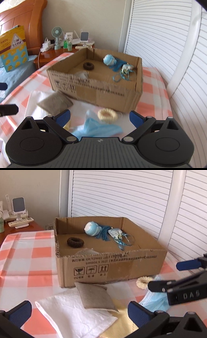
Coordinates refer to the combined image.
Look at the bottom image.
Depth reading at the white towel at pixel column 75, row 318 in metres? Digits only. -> 0.210
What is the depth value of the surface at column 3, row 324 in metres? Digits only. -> 0.060
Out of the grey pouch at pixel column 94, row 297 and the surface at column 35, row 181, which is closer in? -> grey pouch at pixel column 94, row 297
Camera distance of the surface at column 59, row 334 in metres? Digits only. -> 0.184
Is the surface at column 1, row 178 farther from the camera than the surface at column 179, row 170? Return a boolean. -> True
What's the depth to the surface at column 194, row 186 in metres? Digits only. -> 0.397
